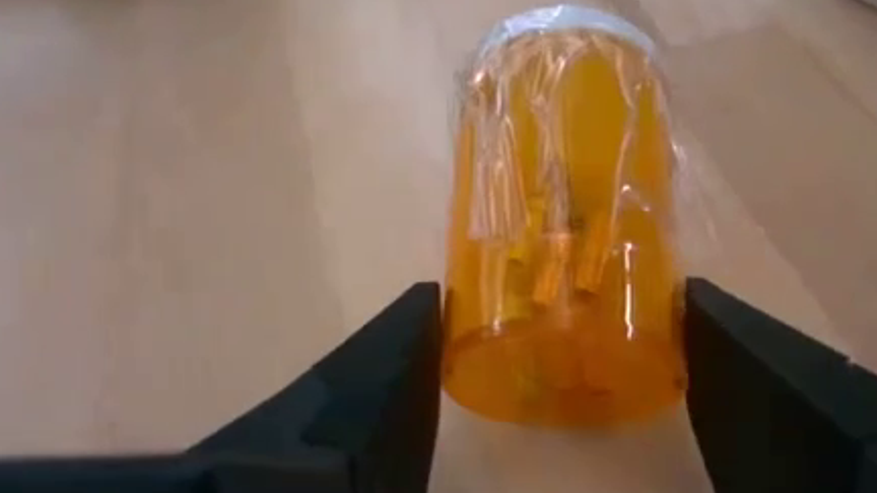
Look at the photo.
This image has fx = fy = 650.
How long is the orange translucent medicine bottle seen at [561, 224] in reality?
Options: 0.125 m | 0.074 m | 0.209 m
0.074 m
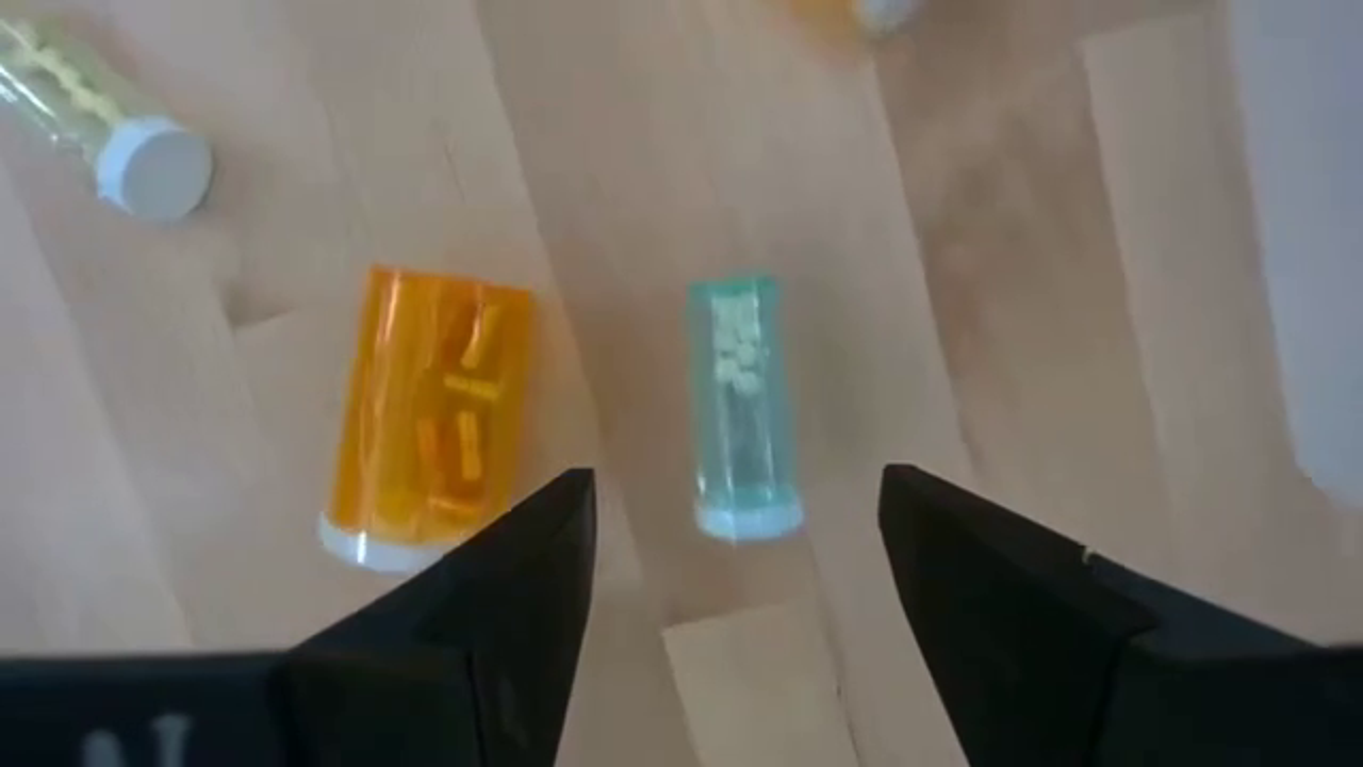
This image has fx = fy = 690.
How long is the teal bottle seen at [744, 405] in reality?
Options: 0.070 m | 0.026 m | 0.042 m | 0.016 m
0.070 m
